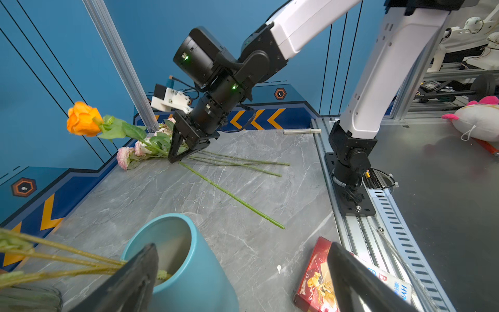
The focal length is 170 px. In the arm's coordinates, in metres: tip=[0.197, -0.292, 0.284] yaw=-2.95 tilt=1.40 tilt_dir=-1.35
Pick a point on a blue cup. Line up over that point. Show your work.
Blue cup: at (198, 288)
Going straight down, the gripper lands: below the image
Offset right in the image ≈ -0.055 m
Offset up in the image ≈ 0.017 m
Image right, in the arm's axes = (cos(yaw), sin(yaw)) = (cos(-2.95), sin(-2.95)) = (-0.982, -0.190)
Image up, in the arm's axes = (-sin(yaw), cos(yaw)) = (0.190, -0.982)
Move = offset right × image right + offset up × image up = -0.055 × (-0.982, -0.190) + 0.017 × (0.190, -0.982) = (0.057, -0.006) m
Target = tip + move = (0.197, -0.292) + (0.057, -0.006) = (0.254, -0.298) m
Distance to move = √(0.057² + (-0.006)²) = 0.057 m
Already lined up (within 0.02 m)? 0.057 ≥ 0.02, so no
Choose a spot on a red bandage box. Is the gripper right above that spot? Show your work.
Red bandage box: at (314, 297)
Going straight down, the gripper lands: below the image
Offset right in the image ≈ 0.076 m
Offset up in the image ≈ 0.041 m
Image right, in the arm's axes = (cos(yaw), sin(yaw)) = (cos(-2.95), sin(-2.95)) = (-0.982, -0.190)
Image up, in the arm's axes = (-sin(yaw), cos(yaw)) = (0.190, -0.982)
Move = offset right × image right + offset up × image up = 0.076 × (-0.982, -0.190) + 0.041 × (0.190, -0.982) = (-0.067, -0.055) m
Target = tip + move = (0.197, -0.292) + (-0.067, -0.055) = (0.130, -0.347) m
Distance to move = √((-0.067)² + (-0.055)²) = 0.087 m
Lined up (within 0.02 m)? 0.087 ≥ 0.02, so no
